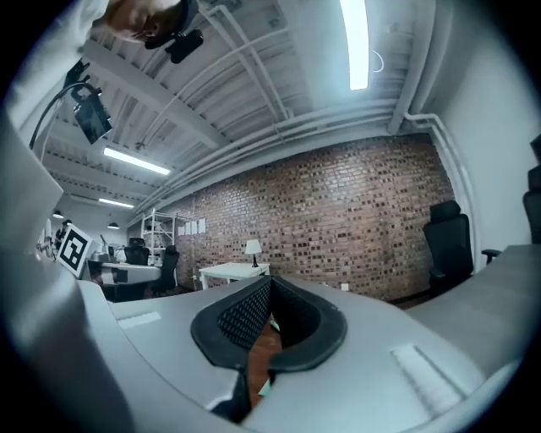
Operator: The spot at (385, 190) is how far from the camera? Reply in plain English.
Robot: Relative to the camera, the spot at (385, 190) sits at a depth of 1.34 meters.
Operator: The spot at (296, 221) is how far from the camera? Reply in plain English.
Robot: Relative to the camera, the spot at (296, 221) sits at a depth of 1.76 meters.
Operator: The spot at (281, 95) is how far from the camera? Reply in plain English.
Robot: Relative to the camera, the spot at (281, 95) sits at a depth of 1.40 meters.
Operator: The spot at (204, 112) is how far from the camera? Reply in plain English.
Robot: Relative to the camera, the spot at (204, 112) sits at a depth of 1.54 meters.
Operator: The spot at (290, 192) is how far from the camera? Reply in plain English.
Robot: Relative to the camera, the spot at (290, 192) sits at a depth of 1.87 meters.
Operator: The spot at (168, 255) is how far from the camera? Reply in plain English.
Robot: Relative to the camera, the spot at (168, 255) sits at a depth of 2.05 meters.
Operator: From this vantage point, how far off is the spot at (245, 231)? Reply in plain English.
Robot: The depth at the spot at (245, 231) is 2.07 meters.
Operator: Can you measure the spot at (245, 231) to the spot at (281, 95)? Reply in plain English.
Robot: As the crow flies, the spot at (245, 231) to the spot at (281, 95) is 2.14 meters.
